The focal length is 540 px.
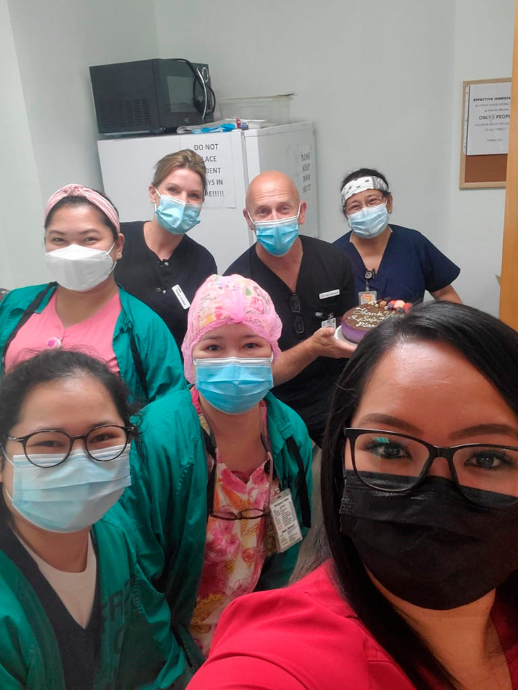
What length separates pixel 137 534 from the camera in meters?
1.15

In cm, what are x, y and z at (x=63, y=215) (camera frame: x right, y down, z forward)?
(-57, -38, 157)

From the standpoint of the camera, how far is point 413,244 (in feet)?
7.80

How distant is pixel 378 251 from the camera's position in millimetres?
2377

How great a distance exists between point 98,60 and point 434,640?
10.9ft

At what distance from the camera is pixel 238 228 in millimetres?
2975

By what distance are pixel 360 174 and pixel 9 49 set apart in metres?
1.70

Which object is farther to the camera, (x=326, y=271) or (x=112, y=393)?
(x=326, y=271)

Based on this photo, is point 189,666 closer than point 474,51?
Yes

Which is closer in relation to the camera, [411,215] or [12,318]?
[12,318]

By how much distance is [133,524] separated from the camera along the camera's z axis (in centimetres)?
114

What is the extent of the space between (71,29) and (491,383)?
3011 millimetres

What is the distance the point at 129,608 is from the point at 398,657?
54cm

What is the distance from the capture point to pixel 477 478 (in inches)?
28.0

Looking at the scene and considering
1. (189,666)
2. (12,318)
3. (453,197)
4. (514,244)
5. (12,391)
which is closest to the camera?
(12,391)

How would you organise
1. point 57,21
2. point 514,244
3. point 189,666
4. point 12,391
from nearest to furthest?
point 12,391, point 189,666, point 514,244, point 57,21

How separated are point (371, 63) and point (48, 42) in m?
1.81

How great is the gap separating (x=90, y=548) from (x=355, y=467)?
50cm

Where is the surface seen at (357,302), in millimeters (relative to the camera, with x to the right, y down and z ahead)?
(415, -177, 2271)

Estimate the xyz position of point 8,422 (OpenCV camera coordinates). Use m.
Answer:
(-0.40, 0.12, 0.85)

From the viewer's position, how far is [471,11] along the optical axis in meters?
2.95

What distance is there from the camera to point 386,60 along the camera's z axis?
3.20 metres

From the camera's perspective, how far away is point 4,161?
2662 millimetres
